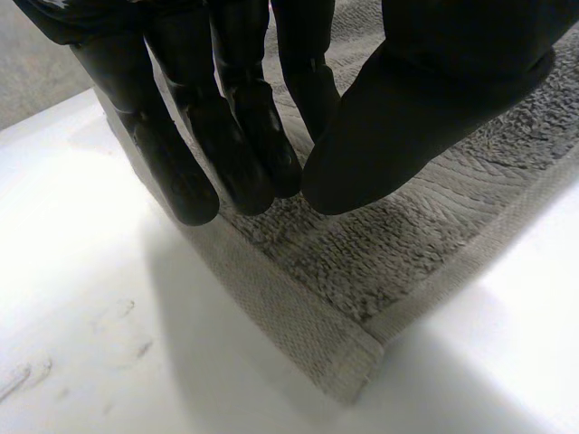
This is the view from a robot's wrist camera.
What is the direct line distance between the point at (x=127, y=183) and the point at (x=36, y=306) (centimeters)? 10 centimeters
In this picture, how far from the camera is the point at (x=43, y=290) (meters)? 0.17 meters
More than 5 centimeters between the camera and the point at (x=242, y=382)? Yes
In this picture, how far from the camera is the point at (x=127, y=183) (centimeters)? 23 centimeters
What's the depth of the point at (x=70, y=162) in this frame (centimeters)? 30 centimeters
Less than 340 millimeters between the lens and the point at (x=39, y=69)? No
